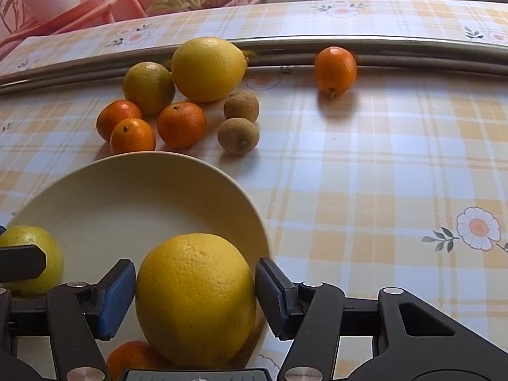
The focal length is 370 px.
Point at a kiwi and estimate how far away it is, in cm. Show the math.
Location: (238, 135)
Opposite edges: (218, 136), (259, 136)
Size in pixels = 259 - 218 = 41 px
True size ≈ 2.9 cm
Distance = focal length * true size / size in pixels = 370 * 2.9 / 41 = 26.2 cm
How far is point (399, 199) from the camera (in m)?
0.208
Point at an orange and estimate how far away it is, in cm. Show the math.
Location: (183, 122)
Opposite edges: (157, 130), (206, 120)
Size in pixels = sqrt((206 - 157)^2 + (130 - 120)^2) = 50 px
True size ≈ 3.8 cm
Distance = focal length * true size / size in pixels = 370 * 3.8 / 50 = 28.1 cm
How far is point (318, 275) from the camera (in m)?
0.194
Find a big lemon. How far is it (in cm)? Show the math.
Location: (208, 68)
Opposite edges: (172, 76), (246, 60)
Size in pixels = sqrt((246 - 172)^2 + (76 - 60)^2) = 76 px
True size ≈ 6.3 cm
Distance = focal length * true size / size in pixels = 370 * 6.3 / 76 = 30.7 cm
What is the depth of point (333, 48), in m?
0.273
